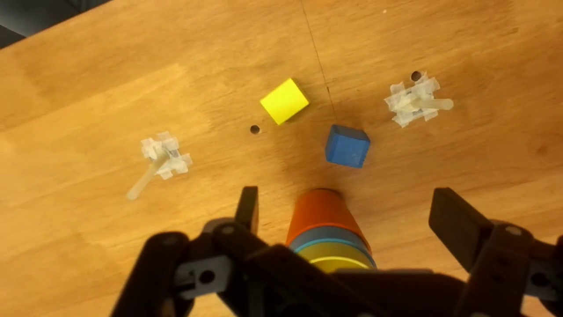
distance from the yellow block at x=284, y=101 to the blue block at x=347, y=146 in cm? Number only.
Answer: 7.2
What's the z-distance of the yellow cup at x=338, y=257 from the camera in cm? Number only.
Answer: 22.0
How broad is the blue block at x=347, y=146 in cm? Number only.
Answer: 3.8
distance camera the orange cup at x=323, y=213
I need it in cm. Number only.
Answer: 28.3
